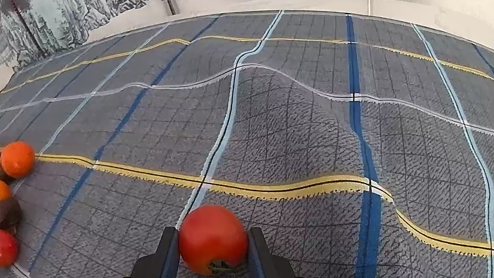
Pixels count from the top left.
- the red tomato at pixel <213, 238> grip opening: 2.8 cm.
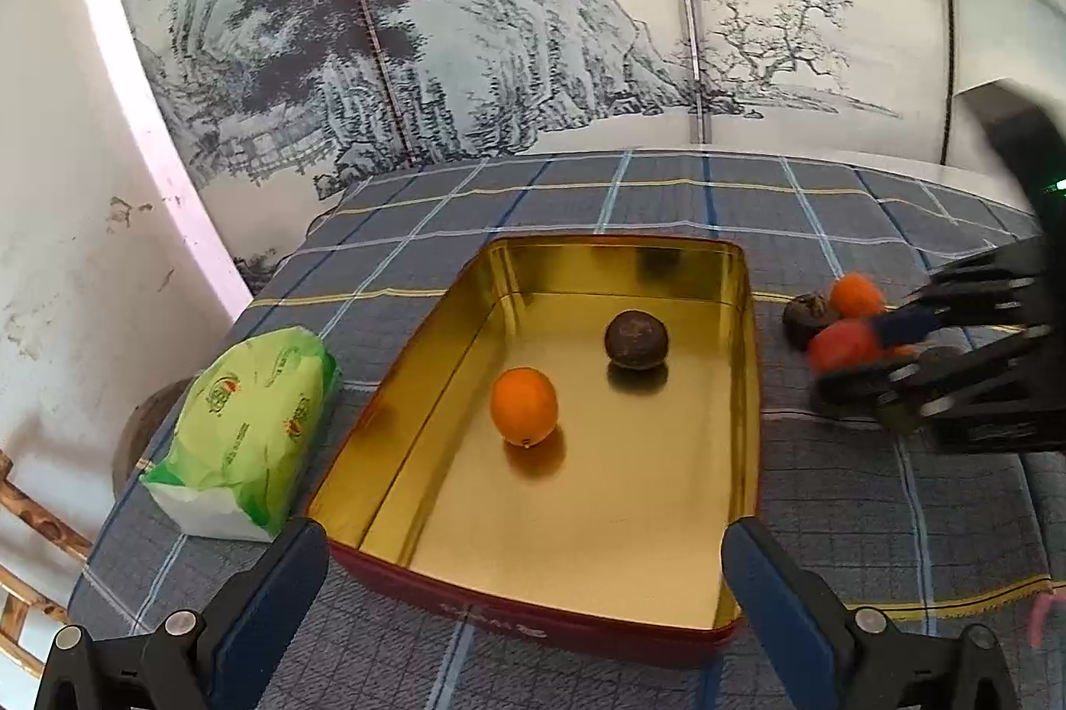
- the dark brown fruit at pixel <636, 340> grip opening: 3.7 cm.
